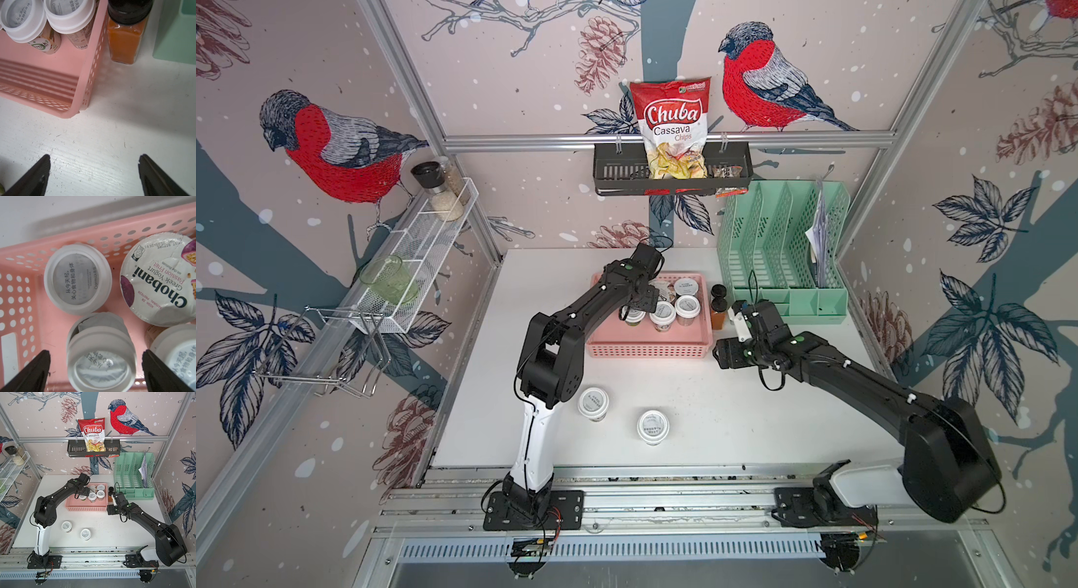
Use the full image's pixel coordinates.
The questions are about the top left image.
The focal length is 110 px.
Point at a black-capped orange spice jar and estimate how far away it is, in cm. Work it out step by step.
Pixel: (125, 38)
Edges: (107, 31), (144, 32)
Size in pixels = sqrt((144 - 107)^2 + (32 - 31)^2) = 37 px
True size: about 4.1 cm
Distance from the camera = focal length * true size / size in pixels = 110 * 4.1 / 37 = 12.2 cm
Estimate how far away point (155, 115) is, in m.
0.18
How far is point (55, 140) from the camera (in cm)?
20.7
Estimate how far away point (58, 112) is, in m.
0.12
